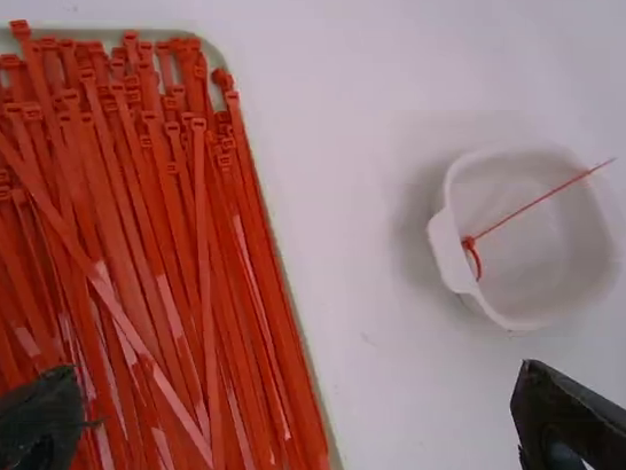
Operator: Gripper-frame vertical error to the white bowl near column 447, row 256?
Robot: 3.4in down
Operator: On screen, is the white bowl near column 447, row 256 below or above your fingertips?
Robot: Above
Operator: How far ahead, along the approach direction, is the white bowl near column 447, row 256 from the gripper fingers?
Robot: Around 8.0in
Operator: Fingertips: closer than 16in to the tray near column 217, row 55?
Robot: Yes
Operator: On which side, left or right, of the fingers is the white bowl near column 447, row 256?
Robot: Right
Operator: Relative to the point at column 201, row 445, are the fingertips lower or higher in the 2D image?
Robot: Higher
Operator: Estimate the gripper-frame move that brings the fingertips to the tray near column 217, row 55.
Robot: 2.3in left; 1.6in up; 10.7in forward
